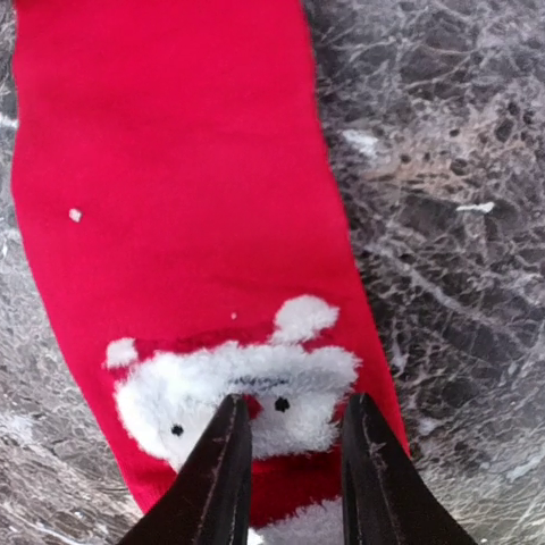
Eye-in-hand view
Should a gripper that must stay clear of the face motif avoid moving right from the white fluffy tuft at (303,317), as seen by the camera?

No

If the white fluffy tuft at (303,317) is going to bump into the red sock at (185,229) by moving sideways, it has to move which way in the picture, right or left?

Left

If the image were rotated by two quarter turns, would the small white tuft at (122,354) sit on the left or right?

Right

